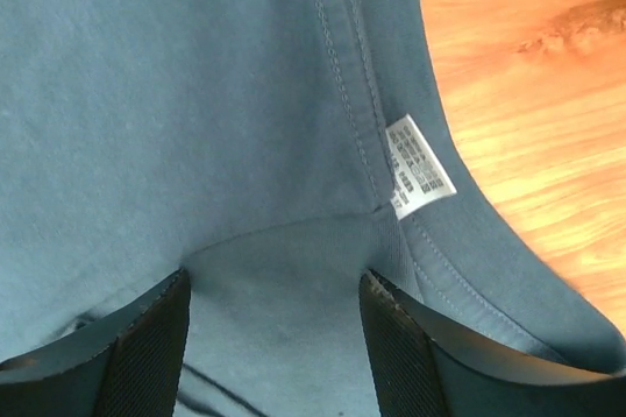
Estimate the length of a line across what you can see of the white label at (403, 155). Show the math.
Actual size ≈ 2.7 cm
Endpoints: (390, 126), (426, 203)
Size in the image = √((426 − 390)² + (203 − 126)²) = 85 px
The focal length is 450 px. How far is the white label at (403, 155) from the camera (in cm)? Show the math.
Distance = focal length × actual size ÷ size in the image = 450 × 2.7 ÷ 85 = 14.3 cm
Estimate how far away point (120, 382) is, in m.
0.09
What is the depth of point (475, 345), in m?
0.09
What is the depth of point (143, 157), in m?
0.14
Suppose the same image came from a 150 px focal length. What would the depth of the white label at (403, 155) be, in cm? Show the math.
Distance = focal length × actual size ÷ size in the image = 150 × 2.7 ÷ 85 = 4.8 cm
